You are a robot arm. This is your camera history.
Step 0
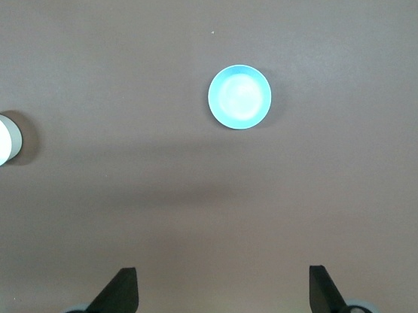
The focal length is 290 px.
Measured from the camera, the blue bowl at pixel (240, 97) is 58.8cm away.
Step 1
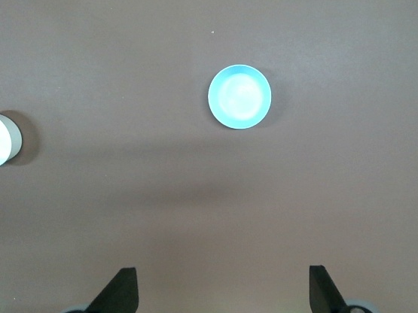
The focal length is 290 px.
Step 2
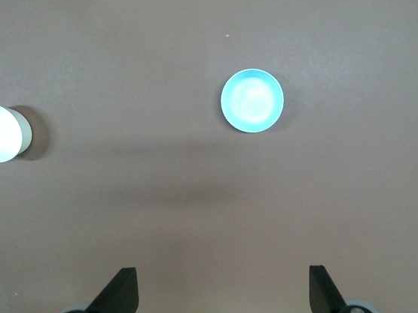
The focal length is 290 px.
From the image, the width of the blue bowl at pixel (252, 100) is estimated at 12.3cm.
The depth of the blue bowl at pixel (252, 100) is 59.2cm.
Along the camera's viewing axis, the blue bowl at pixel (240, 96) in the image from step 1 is 58.7cm out.
